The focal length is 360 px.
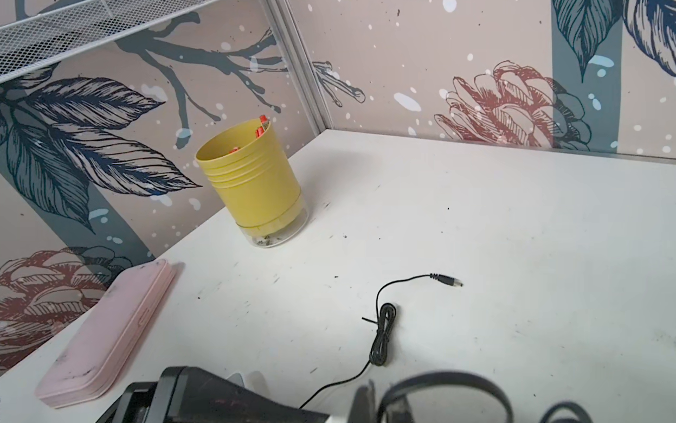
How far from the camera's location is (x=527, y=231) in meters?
0.41

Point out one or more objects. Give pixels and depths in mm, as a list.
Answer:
- thin black lead [385,326]: 384 mm

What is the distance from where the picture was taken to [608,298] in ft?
1.02

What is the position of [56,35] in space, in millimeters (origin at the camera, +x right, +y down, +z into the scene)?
(-402, -240, 572)

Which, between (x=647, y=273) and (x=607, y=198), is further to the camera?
(x=607, y=198)

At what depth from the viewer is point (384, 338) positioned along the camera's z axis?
0.37 meters

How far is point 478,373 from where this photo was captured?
0.31 metres

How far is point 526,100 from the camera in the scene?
0.54 meters

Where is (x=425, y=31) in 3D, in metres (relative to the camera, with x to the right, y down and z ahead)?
(0.151, -0.287, 0.598)

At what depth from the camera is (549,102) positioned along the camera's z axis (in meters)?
0.51

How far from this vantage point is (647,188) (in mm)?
384

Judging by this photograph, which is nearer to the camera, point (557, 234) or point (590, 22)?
point (557, 234)

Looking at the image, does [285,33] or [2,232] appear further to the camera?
[285,33]

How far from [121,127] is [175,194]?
145mm

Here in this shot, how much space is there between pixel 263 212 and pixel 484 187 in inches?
12.52

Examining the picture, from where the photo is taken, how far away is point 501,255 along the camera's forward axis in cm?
39.8

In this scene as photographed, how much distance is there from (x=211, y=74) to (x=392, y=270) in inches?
21.52

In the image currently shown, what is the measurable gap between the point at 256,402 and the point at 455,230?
0.34 m
